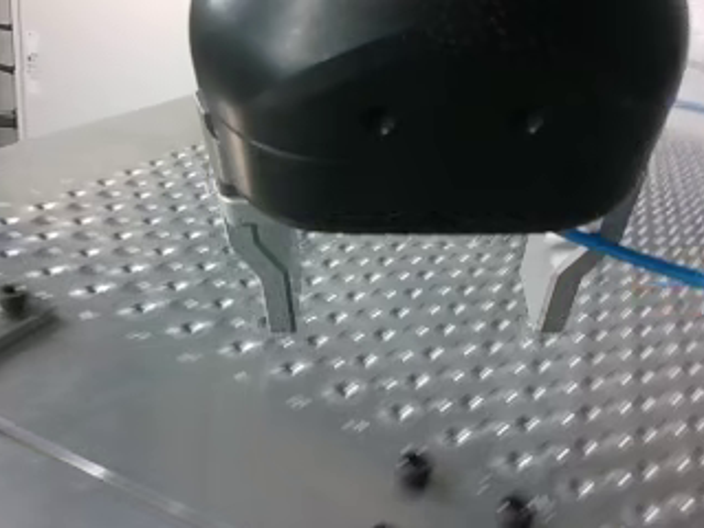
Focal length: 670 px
1. Depth-wise, the surface at [331, 381] or the surface at [51, 436]: which comes first?
surface at [51, 436]
2. Estimate how far from the lens the surface at [45, 67] is. Measure in centimetres.
157.5
3. closer one? the surface at [696, 463] / the surface at [465, 273]
surface at [696, 463]
